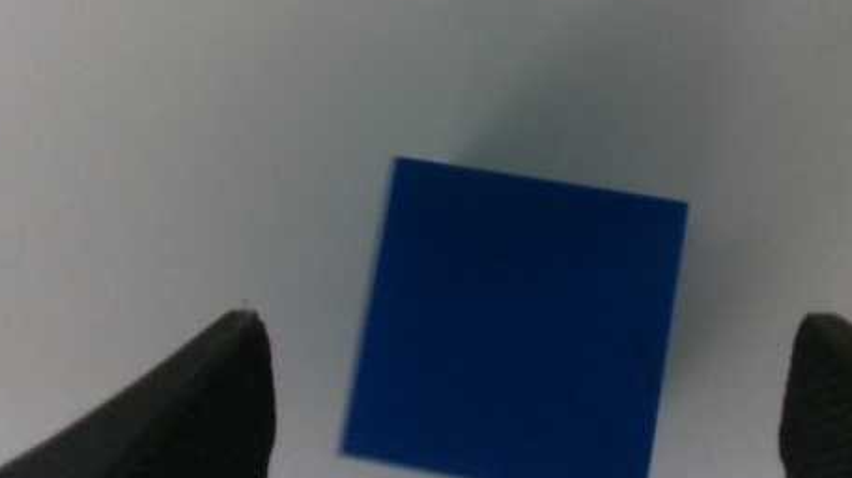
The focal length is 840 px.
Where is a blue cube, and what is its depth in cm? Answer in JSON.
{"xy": [518, 333], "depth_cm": 13.7}
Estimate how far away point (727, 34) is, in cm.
18.9
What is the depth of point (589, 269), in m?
0.138
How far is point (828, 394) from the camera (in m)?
0.104
